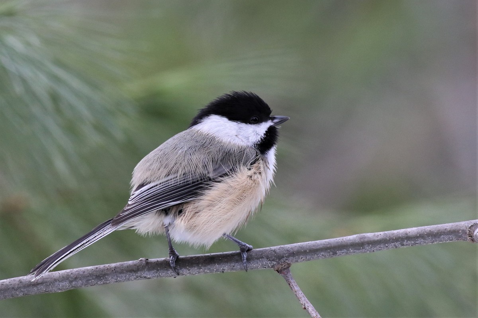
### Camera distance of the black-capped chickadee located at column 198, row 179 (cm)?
Approx. 29.1 cm

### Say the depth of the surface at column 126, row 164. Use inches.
Approx. 12.1 in

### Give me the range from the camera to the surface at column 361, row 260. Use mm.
Approx. 322 mm

